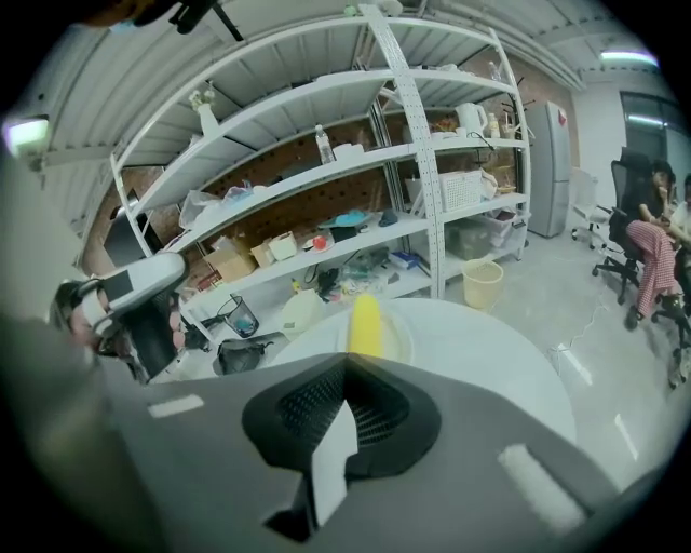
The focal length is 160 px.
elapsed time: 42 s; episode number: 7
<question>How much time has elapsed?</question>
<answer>42 s</answer>
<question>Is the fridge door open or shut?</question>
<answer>Shut</answer>
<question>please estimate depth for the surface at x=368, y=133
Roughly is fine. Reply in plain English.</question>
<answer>Its depth is about 44 inches.</answer>
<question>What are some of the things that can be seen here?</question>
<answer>Shelves, a table, a yellow object, a bottle, a kettle, a fridge, chairs and people</answer>
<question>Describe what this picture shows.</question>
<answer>A wide-angle view from a gripper over a round white table with a yellow object on a plate, with cluttered metal shelves behind it and people seated to the right.</answer>
